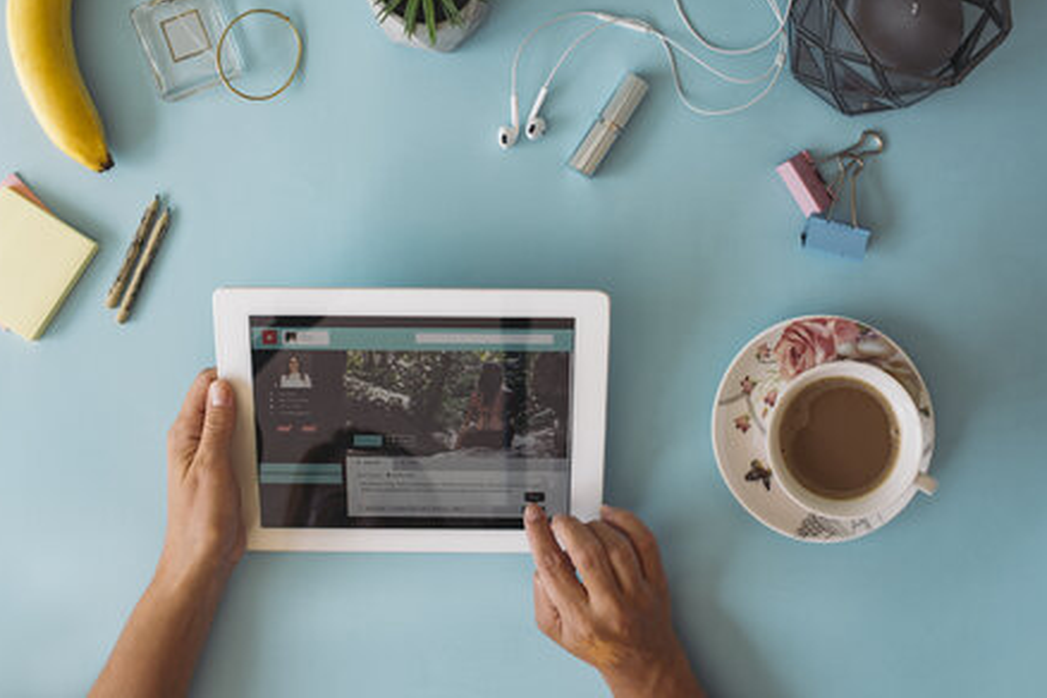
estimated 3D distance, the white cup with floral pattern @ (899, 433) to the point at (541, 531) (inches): 9
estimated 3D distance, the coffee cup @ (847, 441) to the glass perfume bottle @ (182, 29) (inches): 20
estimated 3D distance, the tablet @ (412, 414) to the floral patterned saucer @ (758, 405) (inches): 9
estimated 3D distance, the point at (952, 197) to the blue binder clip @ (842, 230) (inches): 3
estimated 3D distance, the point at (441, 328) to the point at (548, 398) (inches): 3
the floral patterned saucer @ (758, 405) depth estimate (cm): 61
